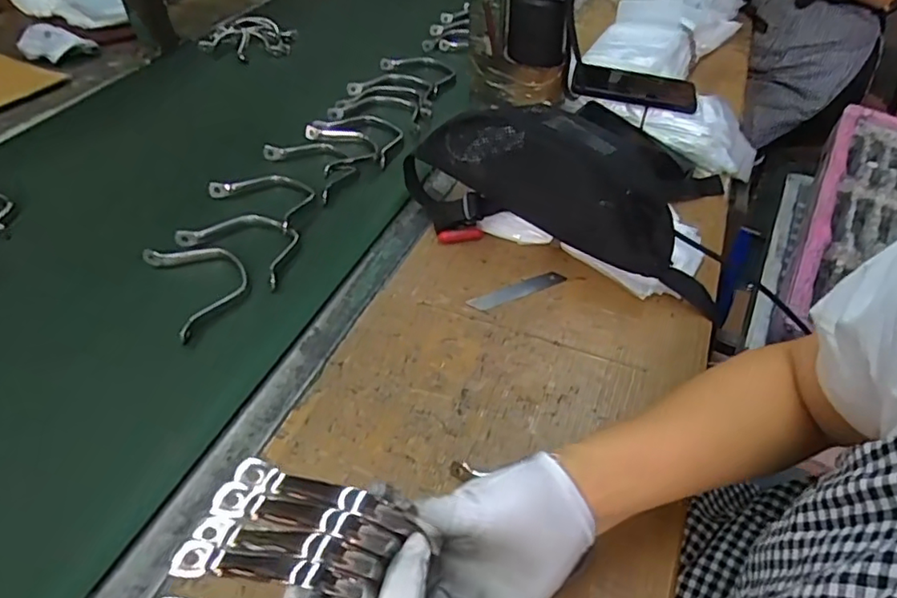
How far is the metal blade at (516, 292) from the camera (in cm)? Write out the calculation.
Edge pixels: (472, 308), (560, 274)
Physical size ≈ 9.4 cm
Size in the image = √((560 − 472)² + (308 − 274)²) = 94 px
Focal length ≈ 590 px
Distance = focal length × physical size / size in the image = 590 × 9.4 / 94 = 59.0 cm
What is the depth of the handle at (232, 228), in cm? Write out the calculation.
Edge pixels: (174, 233), (277, 282)
Physical size ≈ 11.6 cm
Size in the image = √((277 − 174)² + (282 − 233)²) = 114 px
Distance = focal length × physical size / size in the image = 590 × 11.6 / 114 = 60.0 cm
